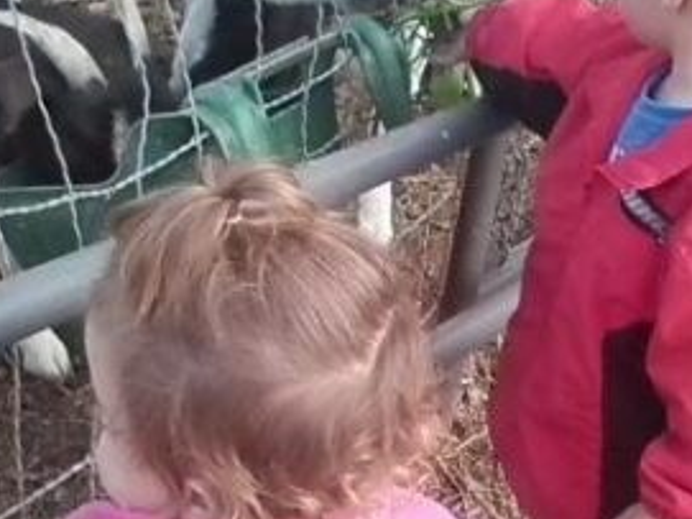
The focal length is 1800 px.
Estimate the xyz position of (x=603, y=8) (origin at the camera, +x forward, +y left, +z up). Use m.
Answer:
(2.41, -0.35, 0.34)

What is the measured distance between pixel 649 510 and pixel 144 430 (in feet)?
3.09

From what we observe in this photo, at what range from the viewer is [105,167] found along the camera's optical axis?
3318 mm

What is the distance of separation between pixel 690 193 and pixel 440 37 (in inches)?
35.0

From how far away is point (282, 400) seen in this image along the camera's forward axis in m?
1.33

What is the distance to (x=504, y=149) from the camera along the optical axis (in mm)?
2748

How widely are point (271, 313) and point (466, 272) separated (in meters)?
1.64

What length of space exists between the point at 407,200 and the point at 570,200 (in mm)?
1854

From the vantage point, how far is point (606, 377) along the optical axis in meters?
2.24

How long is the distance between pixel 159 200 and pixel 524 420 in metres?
1.06

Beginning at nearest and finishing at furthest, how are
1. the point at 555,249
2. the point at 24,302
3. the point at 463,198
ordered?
1. the point at 24,302
2. the point at 555,249
3. the point at 463,198

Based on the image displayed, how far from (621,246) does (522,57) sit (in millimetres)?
383

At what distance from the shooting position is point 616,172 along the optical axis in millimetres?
2115

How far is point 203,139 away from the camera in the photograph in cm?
261

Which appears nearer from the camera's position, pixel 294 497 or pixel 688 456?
pixel 294 497

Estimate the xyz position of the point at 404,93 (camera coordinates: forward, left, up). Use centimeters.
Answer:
(267, -9, 25)

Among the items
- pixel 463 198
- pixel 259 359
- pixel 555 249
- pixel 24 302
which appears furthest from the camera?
pixel 463 198

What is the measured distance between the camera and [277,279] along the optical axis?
4.37 feet

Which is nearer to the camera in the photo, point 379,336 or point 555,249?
point 379,336

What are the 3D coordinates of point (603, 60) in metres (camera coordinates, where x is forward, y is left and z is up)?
(2.31, -0.33, 0.26)

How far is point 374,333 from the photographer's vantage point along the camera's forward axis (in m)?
1.36

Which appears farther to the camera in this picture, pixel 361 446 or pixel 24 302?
pixel 24 302

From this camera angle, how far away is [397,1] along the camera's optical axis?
3103mm
